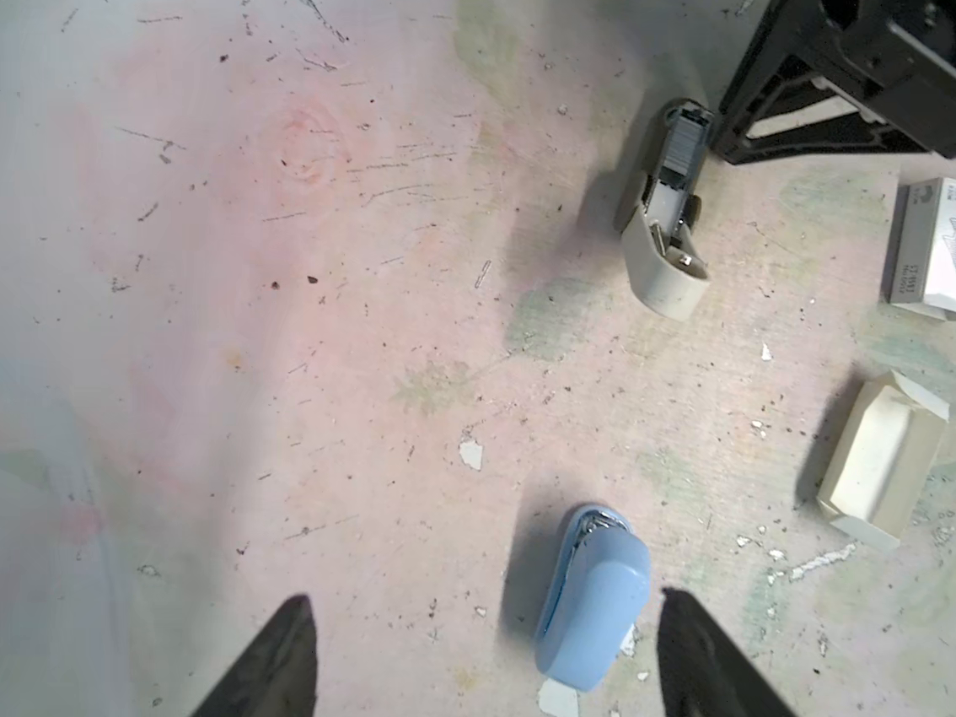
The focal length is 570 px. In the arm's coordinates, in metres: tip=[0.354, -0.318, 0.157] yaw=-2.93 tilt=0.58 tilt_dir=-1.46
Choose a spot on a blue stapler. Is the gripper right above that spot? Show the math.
Blue stapler: at (598, 593)
Where the gripper would land: (456, 458)
Offset right in the picture ≈ 0.050 m
Offset up in the picture ≈ -0.039 m
Picture right, in the arm's axes = (cos(yaw), sin(yaw)) = (cos(-2.93), sin(-2.93)) = (-0.978, -0.210)
Picture up, in the arm's axes = (-sin(yaw), cos(yaw)) = (0.210, -0.978)
Move = offset right × picture right + offset up × picture up = 0.050 × (-0.978, -0.210) + (-0.039) × (0.210, -0.978) = (-0.057, 0.028) m
Target = tip + move = (0.354, -0.318) + (-0.057, 0.028) = (0.297, -0.290) m
Distance to move = √((-0.057)² + 0.028²) = 0.064 m
Lined up (within 0.02 m)? 0.064 ≥ 0.02, so no
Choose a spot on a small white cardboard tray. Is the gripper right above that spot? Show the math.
Small white cardboard tray: at (890, 439)
Where the gripper would land: (456, 458)
Offset right in the picture ≈ 0.187 m
Offset up in the picture ≈ 0.005 m
Picture right, in the arm's axes = (cos(yaw), sin(yaw)) = (cos(-2.93), sin(-2.93)) = (-0.978, -0.210)
Picture up, in the arm's axes = (-sin(yaw), cos(yaw)) = (0.210, -0.978)
Move = offset right × picture right + offset up × picture up = 0.187 × (-0.978, -0.210) + 0.005 × (0.210, -0.978) = (-0.182, -0.044) m
Target = tip + move = (0.354, -0.318) + (-0.182, -0.044) = (0.172, -0.362) m
Distance to move = √((-0.182)² + (-0.044)²) = 0.187 m
Lined up (within 0.02 m)? 0.187 ≥ 0.02, so no
